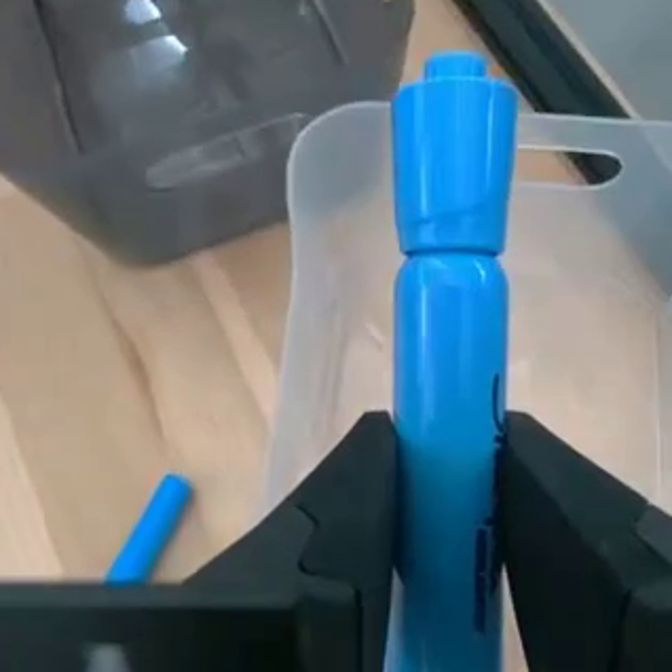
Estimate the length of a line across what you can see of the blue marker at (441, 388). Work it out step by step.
Physical size ~ 1.6 cm
Edges: (393, 388), (503, 390)
Apparent size = sqrt((503 - 393)**2 + (390 - 388)**2) = 110 px
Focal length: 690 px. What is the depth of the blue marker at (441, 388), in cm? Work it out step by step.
Depth = focal length * physical size / apparent size = 690 * 1.6 / 110 = 10.0 cm
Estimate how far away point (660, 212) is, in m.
0.234
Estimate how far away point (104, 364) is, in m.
0.259
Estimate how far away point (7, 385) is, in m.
0.257
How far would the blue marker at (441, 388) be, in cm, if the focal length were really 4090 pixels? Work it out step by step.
Depth = focal length * physical size / apparent size = 4090 * 1.6 / 110 = 59.5 cm
